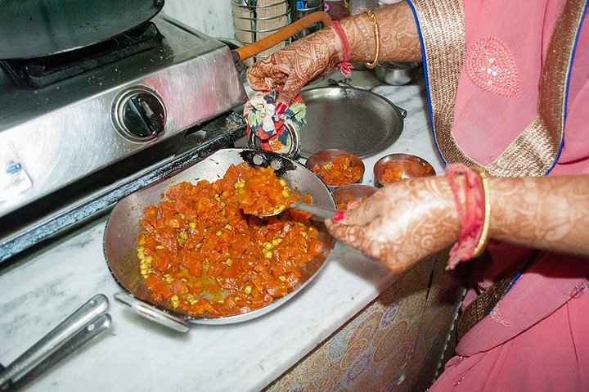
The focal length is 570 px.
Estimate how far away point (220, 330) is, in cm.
63.3
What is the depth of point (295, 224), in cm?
71.2
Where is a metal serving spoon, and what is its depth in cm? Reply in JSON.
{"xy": [303, 208], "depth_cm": 63.6}
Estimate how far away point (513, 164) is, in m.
0.692
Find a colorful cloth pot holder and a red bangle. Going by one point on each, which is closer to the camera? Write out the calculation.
Colorful cloth pot holder: pixel (272, 119), depth ≈ 74.6 cm
Red bangle: pixel (468, 213), depth ≈ 52.6 cm
Depths: 52.6 < 74.6
Answer: red bangle
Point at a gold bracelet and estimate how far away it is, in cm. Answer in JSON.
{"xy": [486, 214], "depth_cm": 52.9}
